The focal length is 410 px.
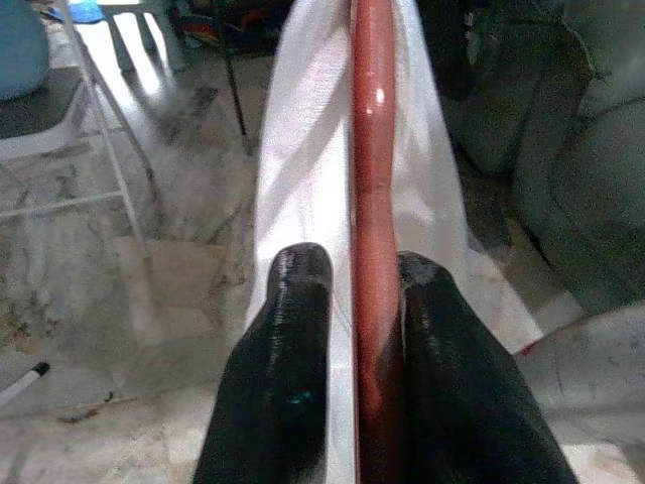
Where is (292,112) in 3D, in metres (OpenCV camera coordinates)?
(-0.011, -0.044, 0.139)

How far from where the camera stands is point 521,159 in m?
1.04

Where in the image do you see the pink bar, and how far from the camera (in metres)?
(373, 201), 0.089 metres

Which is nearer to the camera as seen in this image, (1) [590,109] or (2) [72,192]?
(1) [590,109]

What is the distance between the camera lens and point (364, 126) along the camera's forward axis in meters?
0.09

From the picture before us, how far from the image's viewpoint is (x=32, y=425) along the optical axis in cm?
83.2

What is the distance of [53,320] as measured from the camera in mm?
973

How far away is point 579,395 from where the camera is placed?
0.30 meters

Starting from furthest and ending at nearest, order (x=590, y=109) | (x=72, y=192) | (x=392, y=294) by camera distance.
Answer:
1. (x=72, y=192)
2. (x=590, y=109)
3. (x=392, y=294)

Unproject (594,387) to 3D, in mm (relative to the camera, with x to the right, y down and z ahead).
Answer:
(191, 105, 290)

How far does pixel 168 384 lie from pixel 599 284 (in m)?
0.94

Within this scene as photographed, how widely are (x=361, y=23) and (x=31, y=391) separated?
1.07 meters

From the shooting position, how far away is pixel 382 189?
0.09m

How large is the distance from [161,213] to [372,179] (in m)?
1.24

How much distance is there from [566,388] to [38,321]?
3.590 feet

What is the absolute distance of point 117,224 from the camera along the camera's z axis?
118.1 centimetres

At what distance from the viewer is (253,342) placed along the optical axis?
64mm

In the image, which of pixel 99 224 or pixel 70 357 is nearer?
pixel 70 357
